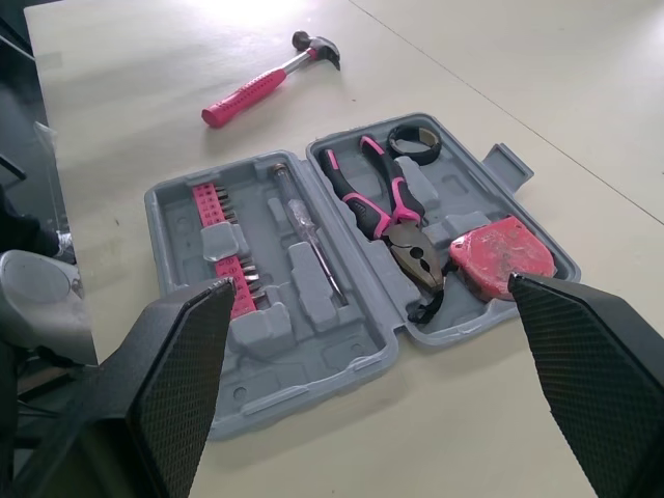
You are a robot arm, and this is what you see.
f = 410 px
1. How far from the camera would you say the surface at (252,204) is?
Approximately 31.6 cm.
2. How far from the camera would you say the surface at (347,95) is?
Approximately 42.7 cm.
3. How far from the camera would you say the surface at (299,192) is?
Approximately 31.5 cm.
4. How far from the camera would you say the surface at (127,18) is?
Approximately 55.4 cm.
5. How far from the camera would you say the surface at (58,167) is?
Approximately 36.4 cm.
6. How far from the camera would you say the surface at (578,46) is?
Approximately 49.1 cm.
